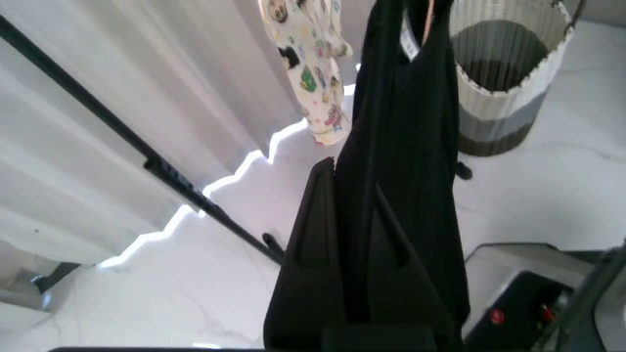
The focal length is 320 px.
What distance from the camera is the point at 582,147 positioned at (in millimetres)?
1107

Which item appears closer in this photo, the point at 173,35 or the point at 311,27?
the point at 311,27

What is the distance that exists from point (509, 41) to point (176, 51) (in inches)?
46.36

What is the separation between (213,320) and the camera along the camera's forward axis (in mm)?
1153

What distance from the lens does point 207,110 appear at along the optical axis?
4.157ft

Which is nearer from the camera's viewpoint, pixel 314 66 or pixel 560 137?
pixel 314 66

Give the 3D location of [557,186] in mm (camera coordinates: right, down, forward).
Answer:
(836, 29, 1070)

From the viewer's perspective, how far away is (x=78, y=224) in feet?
4.042

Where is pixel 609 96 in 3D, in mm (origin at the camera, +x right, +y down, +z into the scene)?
(1104, -302, 1163)

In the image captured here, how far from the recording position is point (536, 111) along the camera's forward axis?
1001 millimetres

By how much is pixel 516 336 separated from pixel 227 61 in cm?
120.9

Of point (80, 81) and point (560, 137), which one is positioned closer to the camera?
point (80, 81)

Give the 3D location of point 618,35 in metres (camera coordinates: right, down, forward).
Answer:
(1.232, -0.571, 1.264)

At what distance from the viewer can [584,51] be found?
1278 millimetres

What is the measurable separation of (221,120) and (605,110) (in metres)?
1.455

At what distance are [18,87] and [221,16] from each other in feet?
2.073

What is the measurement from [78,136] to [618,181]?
5.854 feet

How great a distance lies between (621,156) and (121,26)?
1664 mm

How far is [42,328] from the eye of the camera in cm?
132.2

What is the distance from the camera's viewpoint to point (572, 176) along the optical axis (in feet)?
3.516

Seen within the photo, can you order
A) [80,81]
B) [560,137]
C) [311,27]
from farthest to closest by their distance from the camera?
[560,137] → [80,81] → [311,27]

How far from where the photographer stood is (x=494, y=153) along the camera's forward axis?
115.6cm

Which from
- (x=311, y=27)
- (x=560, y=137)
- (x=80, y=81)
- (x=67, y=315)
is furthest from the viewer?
(x=67, y=315)
